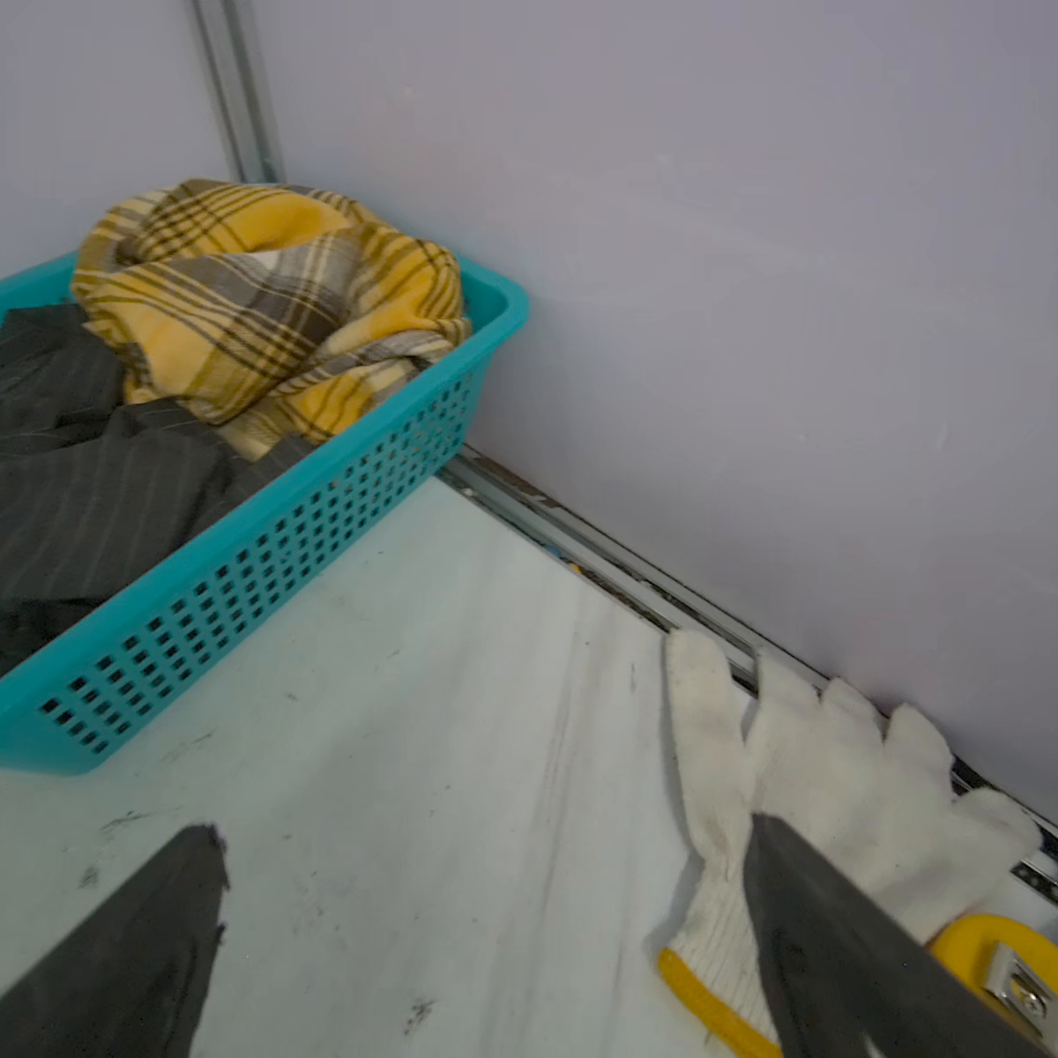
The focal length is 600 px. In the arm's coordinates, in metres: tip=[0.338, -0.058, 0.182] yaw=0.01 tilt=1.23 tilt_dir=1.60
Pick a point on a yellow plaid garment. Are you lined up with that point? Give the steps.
Yellow plaid garment: pixel (271, 301)
Where the gripper would land if it went straight down: (498, 1005)
Error right in the picture: about -0.110 m
Error up in the picture: about 0.277 m
Picture right, in the arm's axes = (cos(yaw), sin(yaw)) = (cos(0.01), sin(0.01)) = (1.000, 0.010)
Picture up, in the arm's axes = (-sin(yaw), cos(yaw)) = (-0.010, 1.000)
Move = error right * picture right + error up * picture up = -0.110 * (1.000, 0.010) + 0.277 * (-0.010, 1.000) = (-0.113, 0.276) m
Goal = tip + move = (0.338, -0.058) + (-0.113, 0.276) = (0.225, 0.218) m
Distance to move = sqrt((-0.113)^2 + 0.276^2) = 0.298 m
Lined up (within 0.02 m)? 0.298 >= 0.02, so no
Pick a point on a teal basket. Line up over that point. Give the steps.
Teal basket: pixel (236, 606)
Where the gripper would land if it went straight down: (498, 1005)
Error right in the picture: about -0.120 m
Error up in the picture: about 0.141 m
Picture right, in the arm's axes = (cos(yaw), sin(yaw)) = (cos(0.01), sin(0.01)) = (1.000, 0.010)
Picture up, in the arm's axes = (-sin(yaw), cos(yaw)) = (-0.010, 1.000)
Move = error right * picture right + error up * picture up = -0.120 * (1.000, 0.010) + 0.141 * (-0.010, 1.000) = (-0.121, 0.140) m
Goal = tip + move = (0.338, -0.058) + (-0.121, 0.140) = (0.217, 0.082) m
Distance to move = sqrt((-0.121)^2 + 0.140^2) = 0.185 m
Lined up already (within 0.02 m)? 0.185 >= 0.02, so no
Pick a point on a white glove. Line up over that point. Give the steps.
White glove: pixel (823, 778)
Where the gripper would land if it went straight down: (498, 1005)
Error right in the picture: about 0.150 m
Error up in the picture: about 0.074 m
Picture right, in the arm's axes = (cos(yaw), sin(yaw)) = (cos(0.01), sin(0.01)) = (1.000, 0.010)
Picture up, in the arm's axes = (-sin(yaw), cos(yaw)) = (-0.010, 1.000)
Move = error right * picture right + error up * picture up = 0.150 * (1.000, 0.010) + 0.074 * (-0.010, 1.000) = (0.149, 0.075) m
Goal = tip + move = (0.338, -0.058) + (0.149, 0.075) = (0.487, 0.017) m
Distance to move = sqrt(0.149^2 + 0.075^2) = 0.167 m
Lined up already (within 0.02 m)? 0.167 >= 0.02, so no
